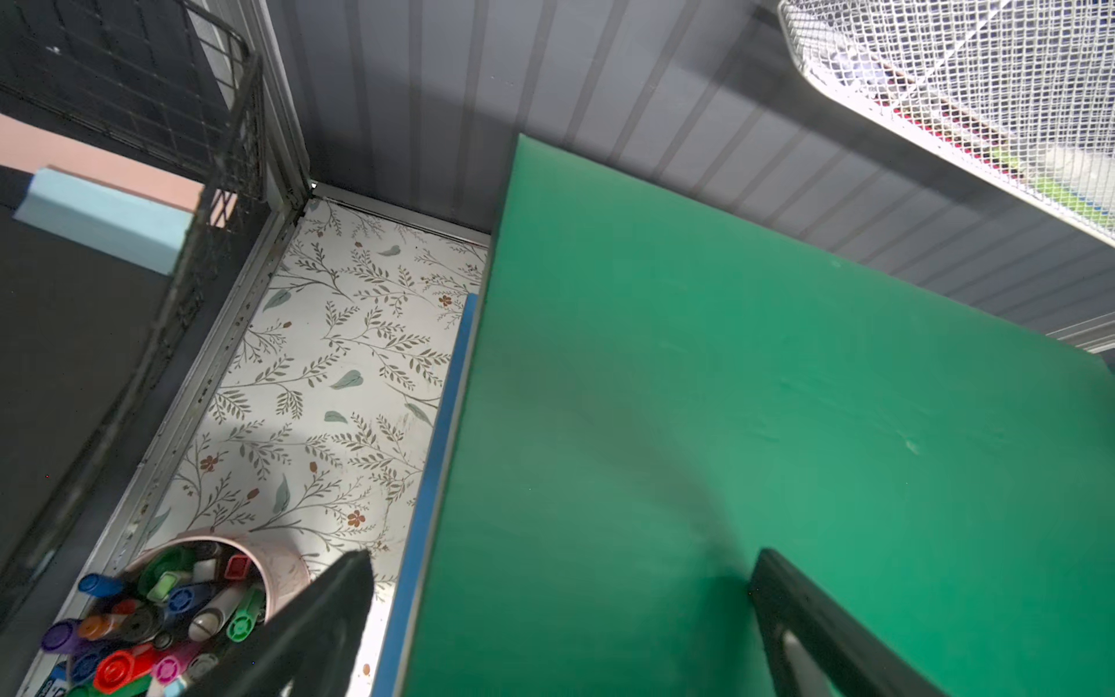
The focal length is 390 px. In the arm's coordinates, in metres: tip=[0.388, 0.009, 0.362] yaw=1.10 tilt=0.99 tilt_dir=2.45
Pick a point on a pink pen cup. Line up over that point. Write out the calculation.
Pink pen cup: pixel (273, 565)
Where the gripper would land: (557, 569)
Error right in the image: about -0.126 m
Error up in the image: about 0.002 m
Image right, in the arm's axes = (cos(yaw), sin(yaw)) = (cos(1.10), sin(1.10)) = (0.454, 0.891)
Image up, in the arm's axes = (-sin(yaw), cos(yaw)) = (-0.891, 0.454)
Move = error right * image right + error up * image up = -0.126 * (0.454, 0.891) + 0.002 * (-0.891, 0.454) = (-0.059, -0.111) m
Goal = tip + move = (0.388, 0.009) + (-0.059, -0.111) = (0.329, -0.102) m
Length of the move = sqrt((-0.059)^2 + (-0.111)^2) = 0.126 m
Lined up already (within 0.02 m)? 0.126 >= 0.02, so no
